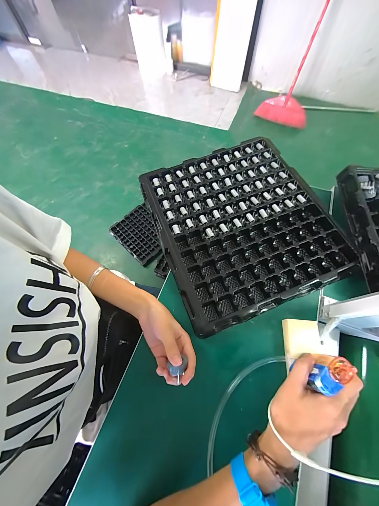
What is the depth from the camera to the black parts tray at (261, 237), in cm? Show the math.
Edge pixels: (185, 309), (352, 245)
True size across the view ~ 39.8 cm
Size in the image = sqrt((352 - 185)**2 + (309 - 245)**2) = 179 px
Focal length ~ 190 px
Distance from the camera = focal length * true size / size in the image = 190 * 39.8 / 179 = 42.2 cm
